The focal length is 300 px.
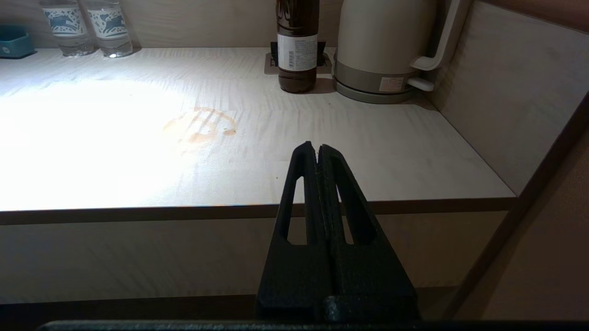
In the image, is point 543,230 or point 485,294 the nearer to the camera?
point 543,230

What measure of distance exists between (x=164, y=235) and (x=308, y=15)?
0.358 metres

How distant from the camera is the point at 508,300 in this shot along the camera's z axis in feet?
1.150

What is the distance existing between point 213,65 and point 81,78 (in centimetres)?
24.2

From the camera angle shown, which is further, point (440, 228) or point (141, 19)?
point (141, 19)

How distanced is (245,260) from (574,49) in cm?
38.3

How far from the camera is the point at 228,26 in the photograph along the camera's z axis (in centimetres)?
67.5

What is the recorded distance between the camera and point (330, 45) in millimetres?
704

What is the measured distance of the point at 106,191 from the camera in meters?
0.316

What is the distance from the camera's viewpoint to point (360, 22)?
42.2cm

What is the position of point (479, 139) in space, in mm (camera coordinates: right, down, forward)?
(233, -34, 372)

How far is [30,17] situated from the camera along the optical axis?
0.644 m

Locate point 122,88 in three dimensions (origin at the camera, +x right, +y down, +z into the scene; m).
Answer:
(-0.308, -0.139, 0.519)

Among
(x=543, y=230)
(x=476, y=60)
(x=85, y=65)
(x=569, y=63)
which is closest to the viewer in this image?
(x=569, y=63)

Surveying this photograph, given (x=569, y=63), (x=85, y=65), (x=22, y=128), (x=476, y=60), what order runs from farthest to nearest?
(x=85, y=65)
(x=22, y=128)
(x=476, y=60)
(x=569, y=63)

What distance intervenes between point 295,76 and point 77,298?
0.442 meters

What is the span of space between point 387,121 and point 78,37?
662 mm

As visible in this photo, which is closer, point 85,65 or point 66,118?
point 66,118

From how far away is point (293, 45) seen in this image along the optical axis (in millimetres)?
457

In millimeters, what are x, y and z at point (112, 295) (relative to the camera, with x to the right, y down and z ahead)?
(-240, 168, 382)

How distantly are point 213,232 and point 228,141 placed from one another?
0.126 meters

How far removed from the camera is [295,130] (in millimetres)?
413

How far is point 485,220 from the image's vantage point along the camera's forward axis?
1.097 ft
